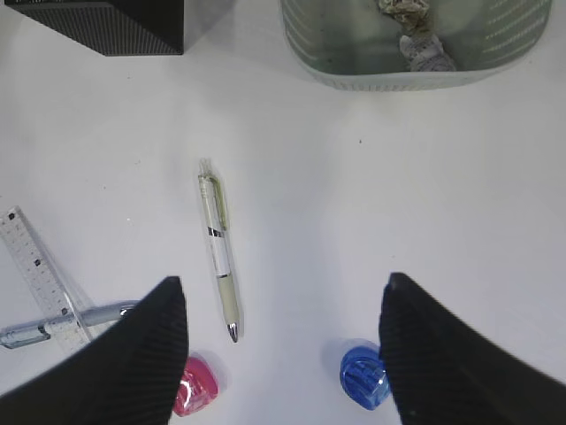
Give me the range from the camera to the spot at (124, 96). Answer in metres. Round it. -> 0.37 metres
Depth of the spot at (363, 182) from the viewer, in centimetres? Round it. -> 34 centimetres
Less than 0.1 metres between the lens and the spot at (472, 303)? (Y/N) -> N
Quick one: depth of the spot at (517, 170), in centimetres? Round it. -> 32 centimetres
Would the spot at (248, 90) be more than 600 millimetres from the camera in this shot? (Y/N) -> N
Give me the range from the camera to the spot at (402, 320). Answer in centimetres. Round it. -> 10 centimetres
